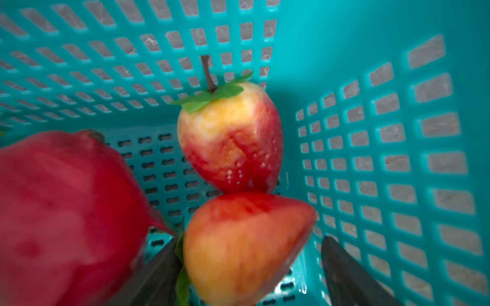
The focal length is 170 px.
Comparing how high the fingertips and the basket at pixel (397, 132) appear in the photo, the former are lower.
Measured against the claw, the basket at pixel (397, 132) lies right.
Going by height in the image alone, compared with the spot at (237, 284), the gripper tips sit higher.
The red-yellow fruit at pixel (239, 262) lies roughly 2.5 cm from the fingertips.
